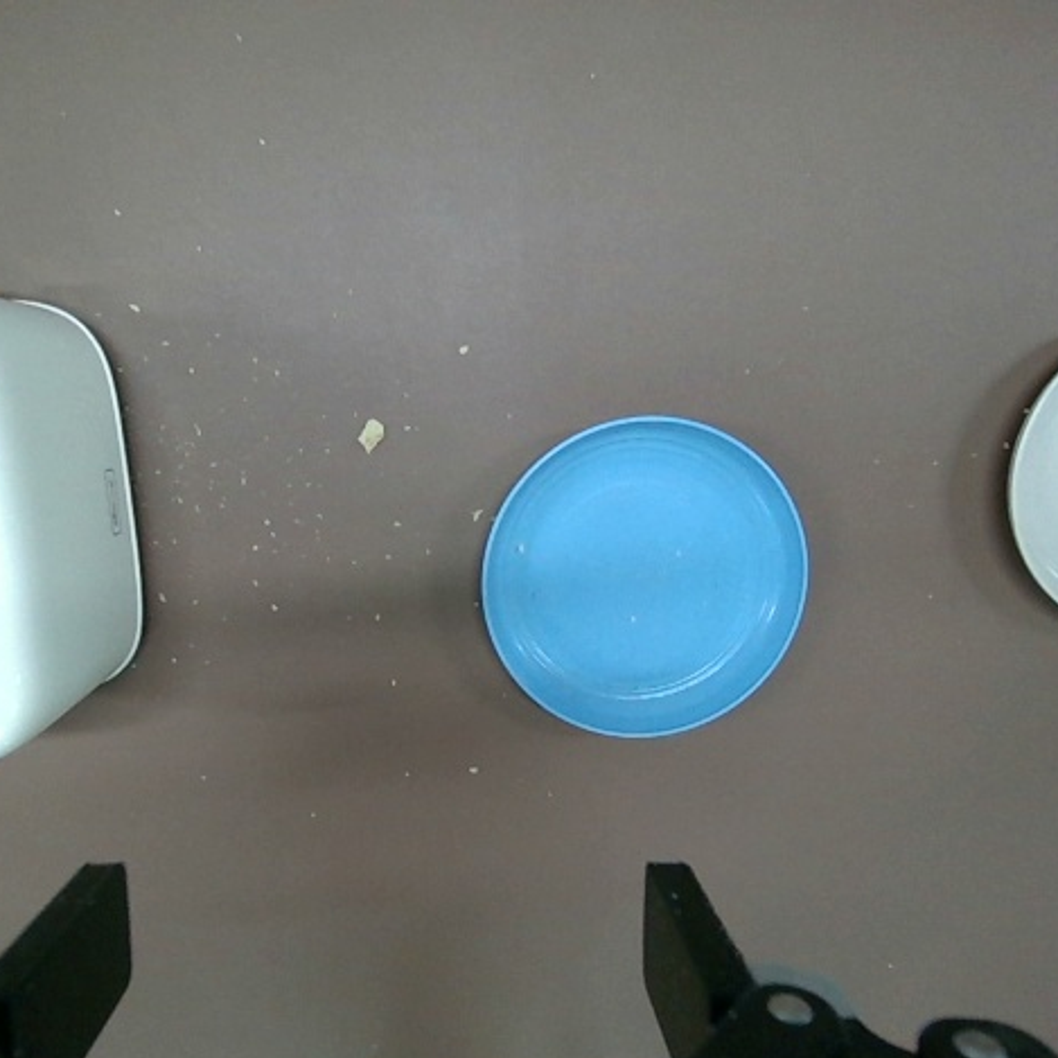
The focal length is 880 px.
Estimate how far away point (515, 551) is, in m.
0.538
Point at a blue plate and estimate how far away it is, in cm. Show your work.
Position in the image: (646, 565)
Endpoints: (483, 577), (806, 577)
Size in pixels = 806 - 483 = 323 px
Actual size: about 19.8 cm
Depth = focal length * actual size / size in pixels = 880 * 19.8 / 323 = 53.9 cm
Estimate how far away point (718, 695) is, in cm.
55.3
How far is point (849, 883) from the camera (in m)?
0.594
